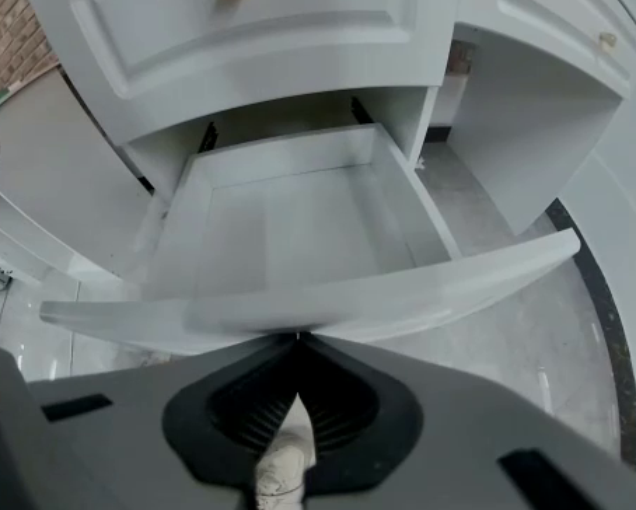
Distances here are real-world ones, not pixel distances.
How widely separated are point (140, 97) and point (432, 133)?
115.0 centimetres

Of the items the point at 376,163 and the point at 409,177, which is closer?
the point at 409,177

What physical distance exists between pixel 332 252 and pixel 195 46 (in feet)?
0.914

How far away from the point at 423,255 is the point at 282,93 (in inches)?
9.44

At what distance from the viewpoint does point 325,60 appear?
148mm

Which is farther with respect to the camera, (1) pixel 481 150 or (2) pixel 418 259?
(1) pixel 481 150

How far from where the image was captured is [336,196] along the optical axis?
1.094ft

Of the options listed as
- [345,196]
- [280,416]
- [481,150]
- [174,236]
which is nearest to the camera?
[280,416]

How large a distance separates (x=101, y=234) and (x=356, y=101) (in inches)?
39.85

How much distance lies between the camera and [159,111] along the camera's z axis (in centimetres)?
15.1

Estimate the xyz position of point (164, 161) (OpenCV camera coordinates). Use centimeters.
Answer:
(-24.0, -14.3, 26.3)

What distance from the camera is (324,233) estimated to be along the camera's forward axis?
307 millimetres

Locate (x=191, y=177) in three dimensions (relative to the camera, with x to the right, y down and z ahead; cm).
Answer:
(-20.5, -12.4, 29.4)

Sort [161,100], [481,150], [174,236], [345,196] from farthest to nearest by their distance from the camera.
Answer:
1. [481,150]
2. [345,196]
3. [174,236]
4. [161,100]

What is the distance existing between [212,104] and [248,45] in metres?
0.067

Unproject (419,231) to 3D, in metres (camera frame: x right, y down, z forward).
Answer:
(0.126, -0.027, 0.250)

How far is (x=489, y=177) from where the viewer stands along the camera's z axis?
29.15 inches

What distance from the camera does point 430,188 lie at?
0.805 metres

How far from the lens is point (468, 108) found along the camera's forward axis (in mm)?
704

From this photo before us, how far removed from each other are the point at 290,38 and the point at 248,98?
0.226ft

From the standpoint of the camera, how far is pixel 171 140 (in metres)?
0.277

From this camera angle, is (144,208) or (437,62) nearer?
(437,62)

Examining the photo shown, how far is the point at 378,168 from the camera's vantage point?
33.1 cm
